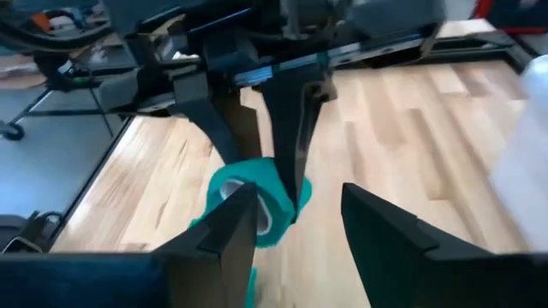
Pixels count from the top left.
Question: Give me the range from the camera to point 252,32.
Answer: 14.0 cm

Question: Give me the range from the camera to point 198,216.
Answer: 37.2 cm

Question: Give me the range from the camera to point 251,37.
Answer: 14.0 cm

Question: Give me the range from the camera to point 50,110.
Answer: 210.3 cm

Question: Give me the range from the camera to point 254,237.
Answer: 9.5 cm

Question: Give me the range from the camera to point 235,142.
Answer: 15.5 cm

